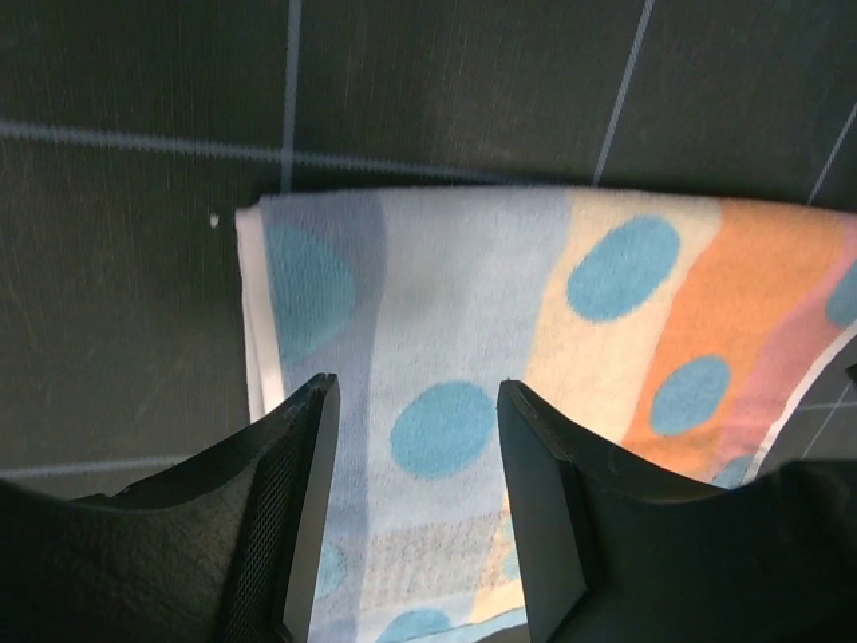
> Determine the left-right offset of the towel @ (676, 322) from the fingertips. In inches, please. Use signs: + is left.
-4.2
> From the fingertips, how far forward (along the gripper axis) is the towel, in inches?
2.2
